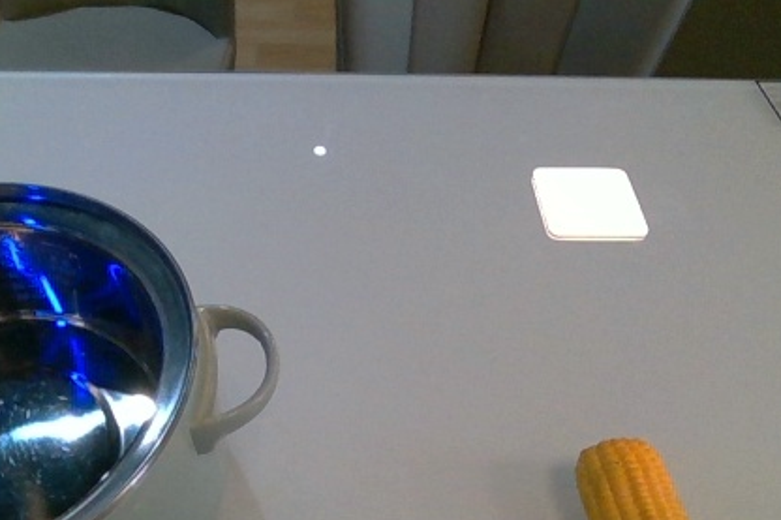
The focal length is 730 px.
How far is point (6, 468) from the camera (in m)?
0.397
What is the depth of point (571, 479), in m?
0.432
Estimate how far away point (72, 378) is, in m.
0.436
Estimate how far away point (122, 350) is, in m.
0.452
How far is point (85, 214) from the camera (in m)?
0.403
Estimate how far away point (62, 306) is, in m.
0.388
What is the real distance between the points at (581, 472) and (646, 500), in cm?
4.2
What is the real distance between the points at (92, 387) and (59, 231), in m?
0.093
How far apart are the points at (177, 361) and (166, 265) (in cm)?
6.5
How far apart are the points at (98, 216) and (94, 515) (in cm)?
18.1
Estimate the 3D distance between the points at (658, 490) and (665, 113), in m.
0.941
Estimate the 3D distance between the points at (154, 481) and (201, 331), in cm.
8.0
